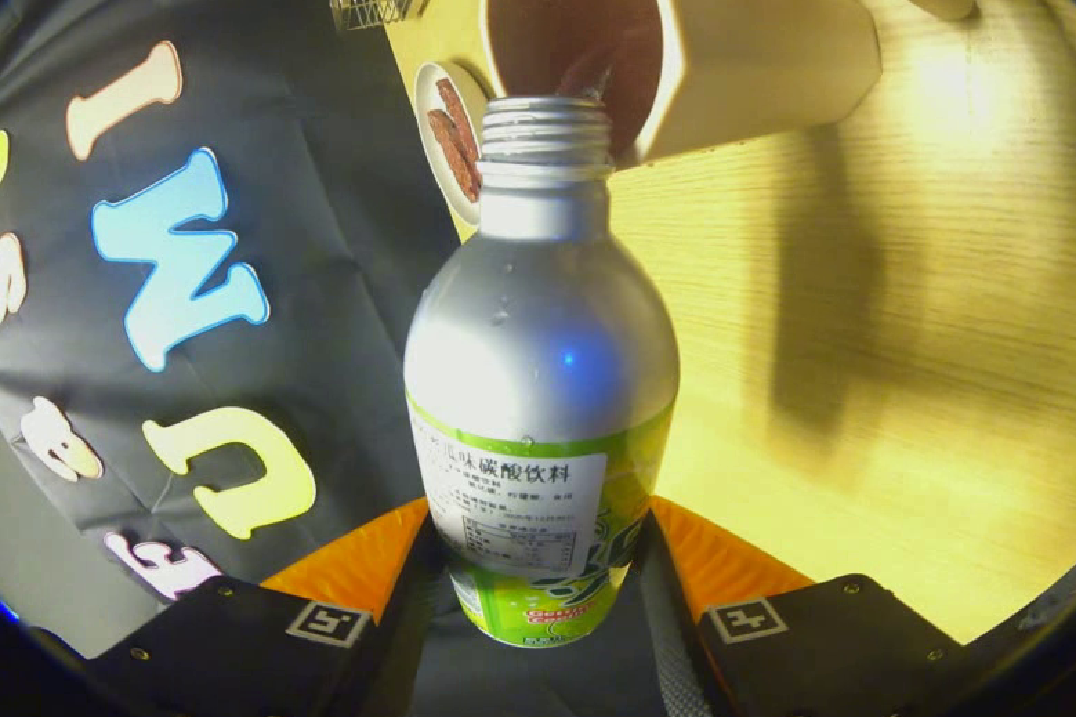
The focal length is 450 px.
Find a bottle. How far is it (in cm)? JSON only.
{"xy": [543, 366], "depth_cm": 7.7}
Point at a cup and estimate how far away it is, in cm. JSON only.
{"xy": [689, 21], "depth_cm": 6.6}
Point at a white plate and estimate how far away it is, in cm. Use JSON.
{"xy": [426, 97], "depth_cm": 47.9}
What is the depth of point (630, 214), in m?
0.298
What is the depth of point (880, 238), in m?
0.150
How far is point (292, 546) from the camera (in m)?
0.701
